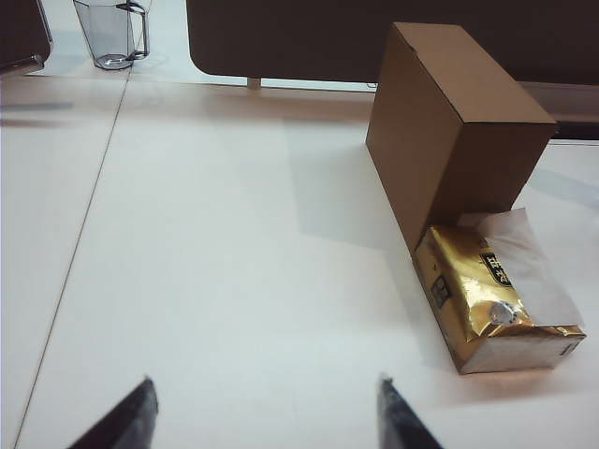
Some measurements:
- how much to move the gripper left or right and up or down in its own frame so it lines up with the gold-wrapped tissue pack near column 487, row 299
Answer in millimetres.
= right by 163, down by 157
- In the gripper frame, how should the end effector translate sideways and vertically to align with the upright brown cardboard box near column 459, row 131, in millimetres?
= right by 139, down by 29
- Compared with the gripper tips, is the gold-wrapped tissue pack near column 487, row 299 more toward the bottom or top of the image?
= top
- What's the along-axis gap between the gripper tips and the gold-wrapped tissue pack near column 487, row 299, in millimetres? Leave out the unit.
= 230
